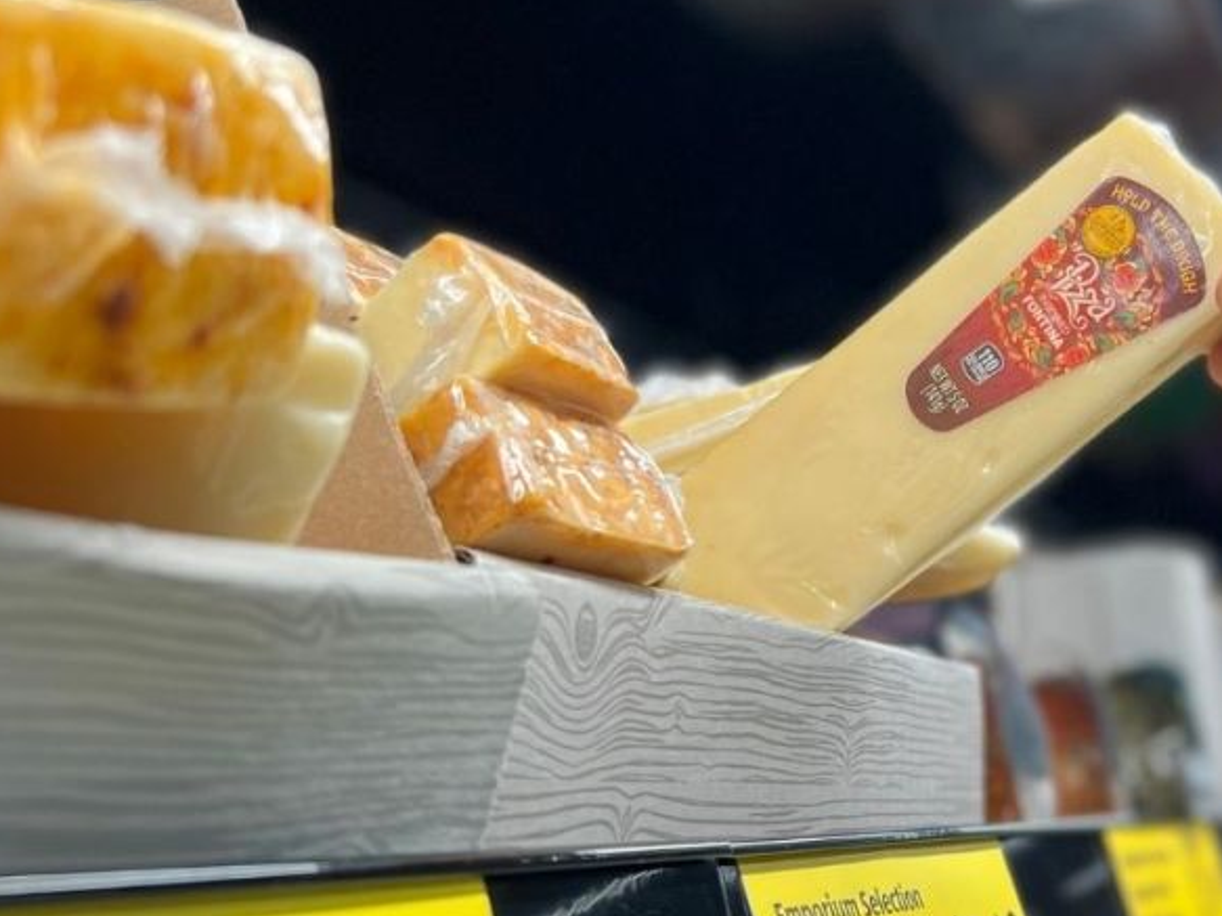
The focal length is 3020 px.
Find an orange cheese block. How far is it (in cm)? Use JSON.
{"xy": [541, 483], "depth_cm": 71.6}
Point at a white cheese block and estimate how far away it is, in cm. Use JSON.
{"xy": [177, 453], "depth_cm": 60.5}
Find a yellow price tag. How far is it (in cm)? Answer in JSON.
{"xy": [1181, 900], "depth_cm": 108.2}
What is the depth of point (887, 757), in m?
0.848
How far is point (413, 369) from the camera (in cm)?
74.5
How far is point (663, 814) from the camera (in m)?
0.724
